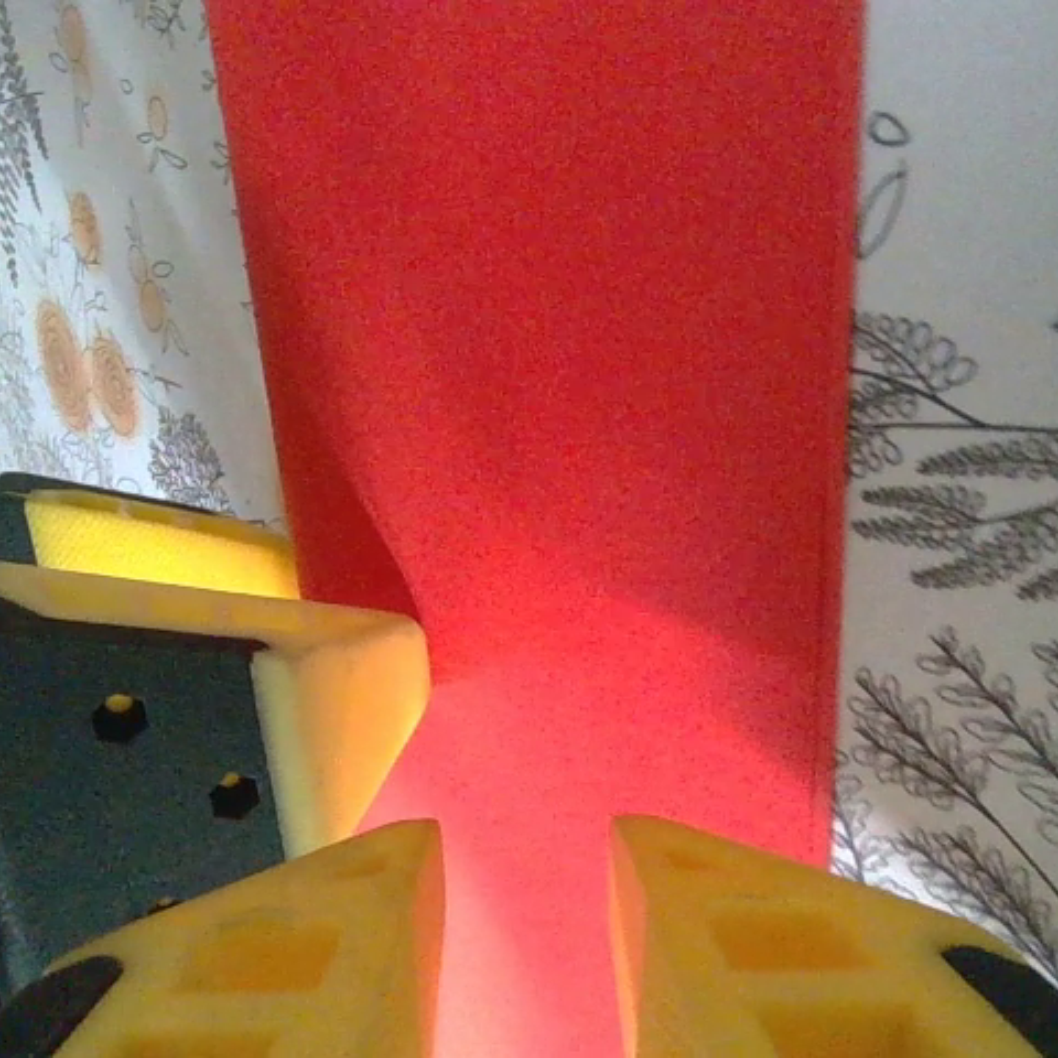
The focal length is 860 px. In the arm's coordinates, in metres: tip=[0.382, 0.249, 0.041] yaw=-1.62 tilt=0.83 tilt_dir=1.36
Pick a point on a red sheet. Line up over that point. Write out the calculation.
Red sheet: at (549, 230)
Going straight down, the gripper lands at: (681, 756)
Gap right in the image ≈ -0.020 m
Gap up in the image ≈ 0.065 m
Image right, in the arm's axes = (cos(yaw), sin(yaw)) = (cos(-1.62), sin(-1.62)) = (-0.049, -0.999)
Image up, in the arm's axes = (-sin(yaw), cos(yaw)) = (0.999, -0.049)
Move = gap right * image right + gap up * image up = -0.020 * (-0.049, -0.999) + 0.065 * (0.999, -0.049) = (0.066, 0.017) m
New position = tip + move = (0.382, 0.249) + (0.066, 0.017) = (0.448, 0.266) m
Length of the move = sqrt(0.066^2 + 0.017^2) = 0.068 m
Already lined up (within 0.02 m)? 0.068 >= 0.02, so no
